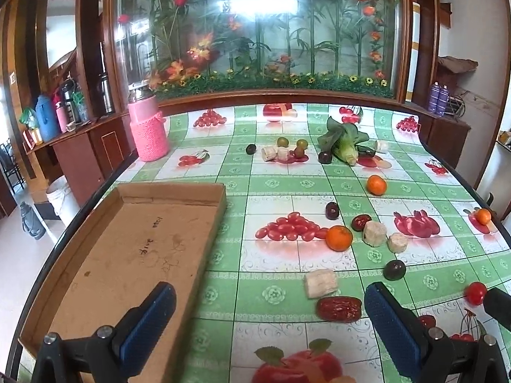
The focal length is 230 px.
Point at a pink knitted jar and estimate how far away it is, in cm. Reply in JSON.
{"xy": [148, 130], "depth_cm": 41.3}
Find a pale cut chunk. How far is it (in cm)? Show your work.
Position in the image: (321, 283)
Opposite edges: (304, 287), (338, 279)
Span in pixels = √((338 - 304)² + (287 - 279)²) = 35 px
True span ≈ 3.4 cm
Depth = focal length × true span / span in pixels = 230 × 3.4 / 35 = 22.3 cm
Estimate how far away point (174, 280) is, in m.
0.228
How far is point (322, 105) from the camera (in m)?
0.542
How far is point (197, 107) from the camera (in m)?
1.127
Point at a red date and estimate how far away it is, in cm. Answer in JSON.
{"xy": [339, 309], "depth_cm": 18.7}
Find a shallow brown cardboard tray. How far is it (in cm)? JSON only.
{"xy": [133, 244], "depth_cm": 26.7}
